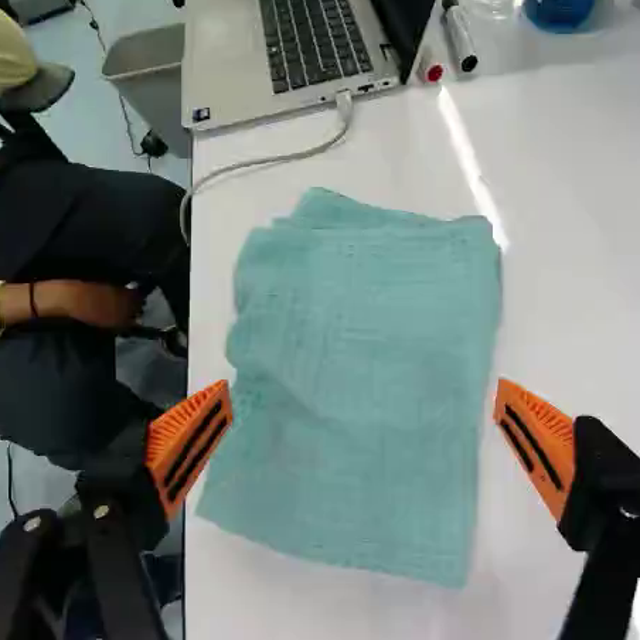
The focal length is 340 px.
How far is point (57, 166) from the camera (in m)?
0.554
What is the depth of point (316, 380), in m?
0.213
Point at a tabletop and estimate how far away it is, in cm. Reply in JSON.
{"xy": [572, 244], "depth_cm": 25.5}
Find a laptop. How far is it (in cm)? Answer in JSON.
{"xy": [224, 54], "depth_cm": 37.2}
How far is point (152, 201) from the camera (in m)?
0.530
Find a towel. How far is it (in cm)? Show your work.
Position in the image: (360, 370)
Edge pixels: (329, 562), (385, 208)
Apparent size = √((385 - 329)² + (562 - 208)²) = 358 px
True size ≈ 23.6 cm
Depth = focal length × true size / apparent size = 340 × 23.6 / 358 = 22.4 cm
